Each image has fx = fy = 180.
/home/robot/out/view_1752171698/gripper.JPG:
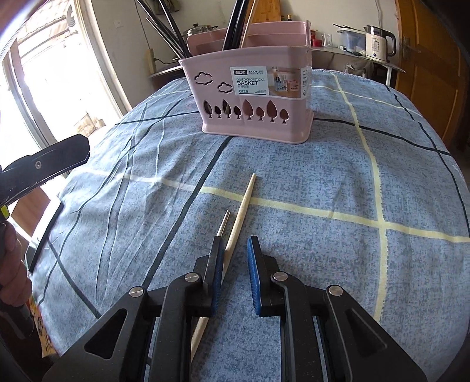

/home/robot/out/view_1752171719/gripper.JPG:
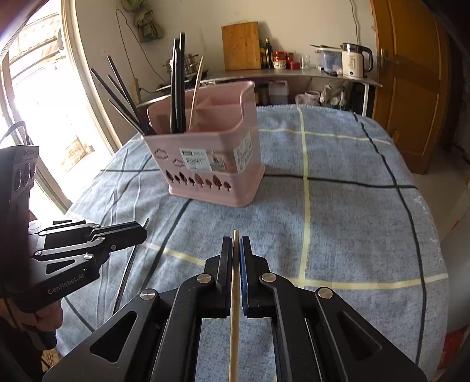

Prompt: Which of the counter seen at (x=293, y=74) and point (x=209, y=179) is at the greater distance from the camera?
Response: The counter seen at (x=293, y=74) lies farther out.

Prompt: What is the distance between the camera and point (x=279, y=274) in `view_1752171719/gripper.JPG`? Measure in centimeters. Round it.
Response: Looks like 17 cm.

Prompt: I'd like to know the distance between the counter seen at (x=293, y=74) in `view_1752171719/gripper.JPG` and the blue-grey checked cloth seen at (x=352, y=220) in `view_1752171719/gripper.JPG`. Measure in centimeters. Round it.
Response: They're about 104 cm apart.

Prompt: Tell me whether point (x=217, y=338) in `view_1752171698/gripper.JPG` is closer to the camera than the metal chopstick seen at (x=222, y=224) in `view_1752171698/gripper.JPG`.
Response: yes

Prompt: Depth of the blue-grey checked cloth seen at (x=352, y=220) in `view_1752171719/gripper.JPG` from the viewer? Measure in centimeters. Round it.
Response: Estimated at 19 cm.

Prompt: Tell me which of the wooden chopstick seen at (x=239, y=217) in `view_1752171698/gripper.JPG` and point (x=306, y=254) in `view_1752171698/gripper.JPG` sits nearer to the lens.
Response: point (x=306, y=254) in `view_1752171698/gripper.JPG`

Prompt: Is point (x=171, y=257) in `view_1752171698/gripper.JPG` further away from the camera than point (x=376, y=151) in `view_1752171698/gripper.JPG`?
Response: no

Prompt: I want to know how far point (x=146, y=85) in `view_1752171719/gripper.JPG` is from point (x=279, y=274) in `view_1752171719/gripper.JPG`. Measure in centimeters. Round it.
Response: Estimated: 177 cm.

